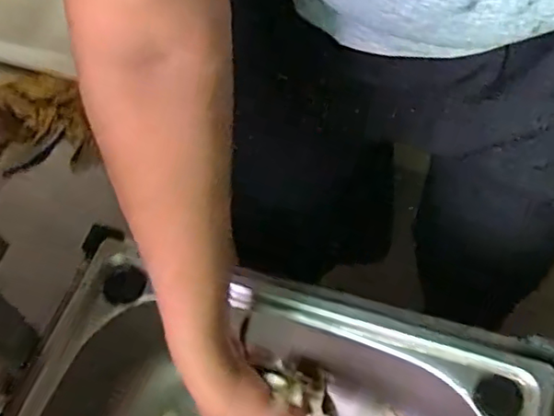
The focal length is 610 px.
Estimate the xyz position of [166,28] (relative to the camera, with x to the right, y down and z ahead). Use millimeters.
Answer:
(-61, -98, 340)

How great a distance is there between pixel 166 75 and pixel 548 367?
38.4 cm

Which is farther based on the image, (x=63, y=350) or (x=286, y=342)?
(x=286, y=342)

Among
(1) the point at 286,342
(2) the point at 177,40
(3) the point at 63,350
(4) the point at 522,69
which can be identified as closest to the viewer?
(2) the point at 177,40

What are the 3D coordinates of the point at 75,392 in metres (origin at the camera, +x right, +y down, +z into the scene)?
(-0.186, 0.170, 0.550)

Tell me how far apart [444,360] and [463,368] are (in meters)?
0.017

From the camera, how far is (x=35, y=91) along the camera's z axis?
1.539 meters

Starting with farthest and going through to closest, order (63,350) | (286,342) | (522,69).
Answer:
1. (286,342)
2. (63,350)
3. (522,69)

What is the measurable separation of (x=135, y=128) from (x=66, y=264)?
1118mm

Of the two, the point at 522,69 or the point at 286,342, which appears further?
the point at 286,342

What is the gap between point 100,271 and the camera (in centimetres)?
58.6

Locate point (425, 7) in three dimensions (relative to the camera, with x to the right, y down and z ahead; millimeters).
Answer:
(88, -118, 366)

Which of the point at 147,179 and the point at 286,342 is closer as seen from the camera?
the point at 147,179

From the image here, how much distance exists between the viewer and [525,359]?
0.502 m

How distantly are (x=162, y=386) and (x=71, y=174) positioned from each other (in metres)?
0.909

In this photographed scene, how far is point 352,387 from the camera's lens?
2.072 feet

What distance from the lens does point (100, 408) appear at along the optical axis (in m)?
0.574

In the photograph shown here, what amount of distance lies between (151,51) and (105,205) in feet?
3.839

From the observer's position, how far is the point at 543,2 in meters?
0.351

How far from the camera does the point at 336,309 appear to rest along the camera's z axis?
0.558m

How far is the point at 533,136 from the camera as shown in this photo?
547 millimetres

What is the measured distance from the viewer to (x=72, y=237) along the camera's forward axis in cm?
140.6

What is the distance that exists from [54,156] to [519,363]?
3.948ft
